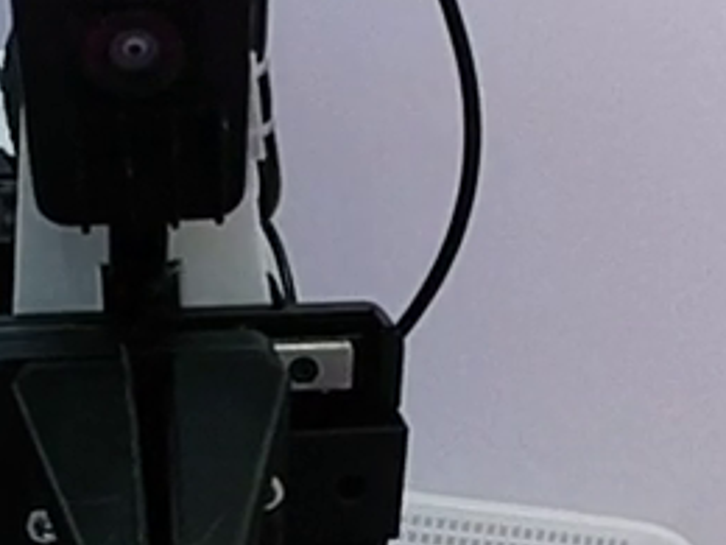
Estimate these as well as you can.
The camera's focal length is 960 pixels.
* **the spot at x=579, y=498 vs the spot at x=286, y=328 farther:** spot at x=579, y=498
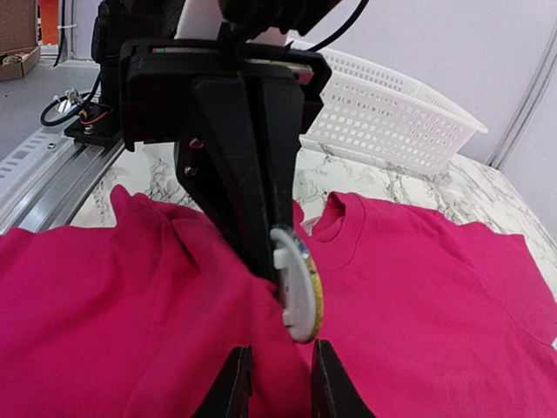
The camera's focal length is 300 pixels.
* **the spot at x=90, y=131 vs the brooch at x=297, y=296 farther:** spot at x=90, y=131
